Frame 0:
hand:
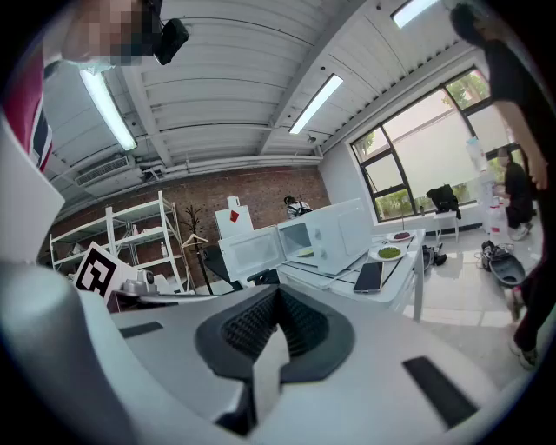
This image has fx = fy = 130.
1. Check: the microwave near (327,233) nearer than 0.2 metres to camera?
No
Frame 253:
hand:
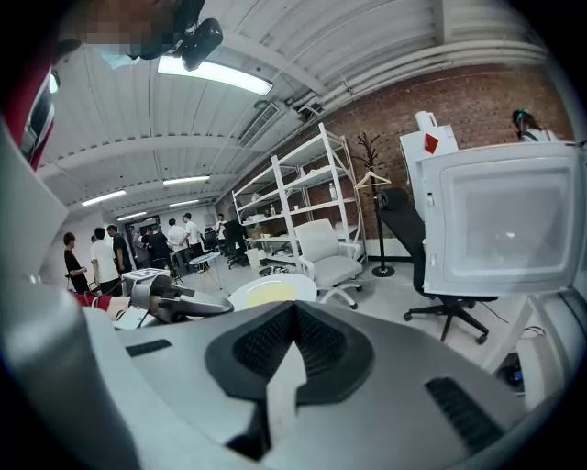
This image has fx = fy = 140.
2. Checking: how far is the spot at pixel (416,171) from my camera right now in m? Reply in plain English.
Roughly 0.91 metres from the viewpoint.
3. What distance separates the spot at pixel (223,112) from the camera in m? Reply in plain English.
I'd estimate 1.75 metres.
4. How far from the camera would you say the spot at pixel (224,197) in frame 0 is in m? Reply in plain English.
Close to 2.49 metres.
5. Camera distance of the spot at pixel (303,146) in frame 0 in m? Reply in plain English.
It's about 3.07 metres away.
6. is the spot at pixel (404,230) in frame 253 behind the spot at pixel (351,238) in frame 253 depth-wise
No
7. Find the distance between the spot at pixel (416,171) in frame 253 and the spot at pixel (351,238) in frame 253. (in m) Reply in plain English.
1.13 metres or so.
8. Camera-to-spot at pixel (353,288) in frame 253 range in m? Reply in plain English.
I'd estimate 1.41 metres.
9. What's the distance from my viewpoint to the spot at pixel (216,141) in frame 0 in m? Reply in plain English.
It's 2.10 metres away.
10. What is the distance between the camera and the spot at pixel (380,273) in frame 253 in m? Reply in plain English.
I'd say 1.51 metres.
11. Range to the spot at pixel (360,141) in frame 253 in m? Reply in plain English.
Close to 1.66 metres.
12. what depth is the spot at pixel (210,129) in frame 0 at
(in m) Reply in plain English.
Its depth is about 1.78 metres.
